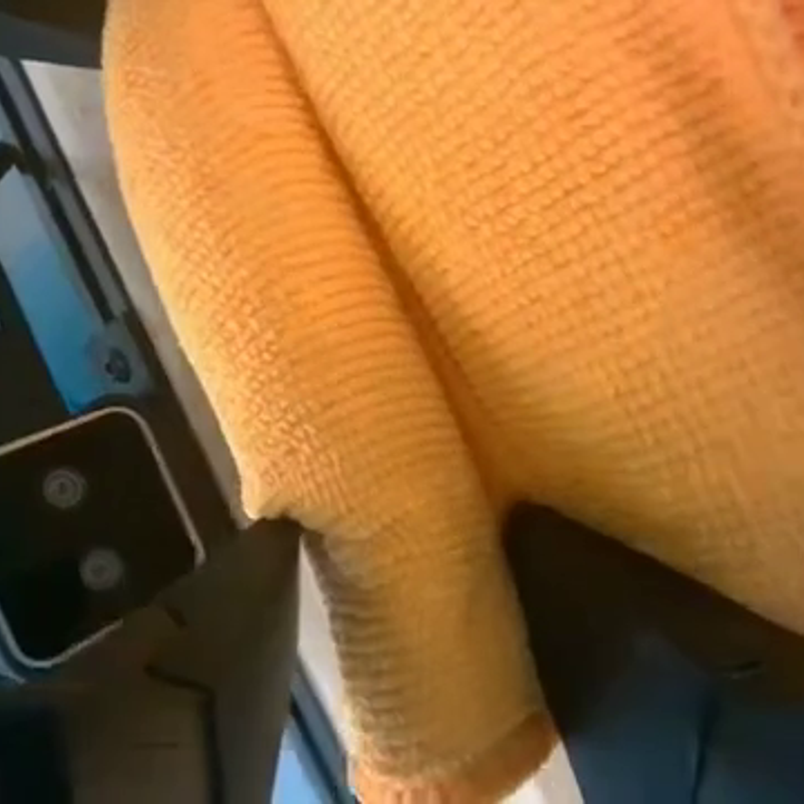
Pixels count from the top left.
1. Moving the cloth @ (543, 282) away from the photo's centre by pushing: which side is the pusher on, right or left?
left
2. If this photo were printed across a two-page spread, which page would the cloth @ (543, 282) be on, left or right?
right
